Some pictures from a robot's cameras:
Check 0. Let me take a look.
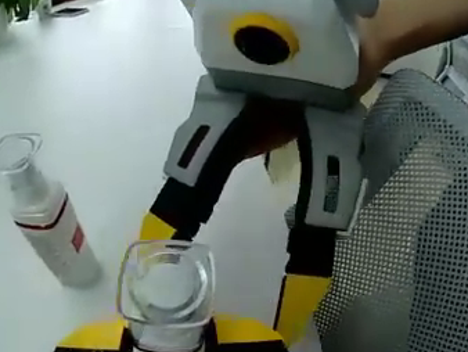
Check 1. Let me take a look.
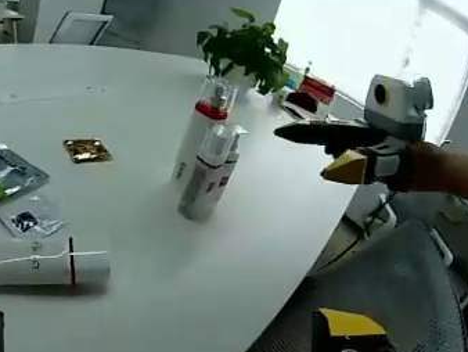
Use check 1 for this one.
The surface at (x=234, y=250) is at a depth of 362mm.
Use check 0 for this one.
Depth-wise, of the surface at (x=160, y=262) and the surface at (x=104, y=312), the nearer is the surface at (x=160, y=262).
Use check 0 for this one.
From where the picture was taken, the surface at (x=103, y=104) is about 360mm away.
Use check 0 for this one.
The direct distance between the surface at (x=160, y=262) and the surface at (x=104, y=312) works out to 129mm.
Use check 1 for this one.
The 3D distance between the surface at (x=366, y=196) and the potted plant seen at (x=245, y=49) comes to 1833mm.
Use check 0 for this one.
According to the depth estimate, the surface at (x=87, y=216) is 229mm from the camera.
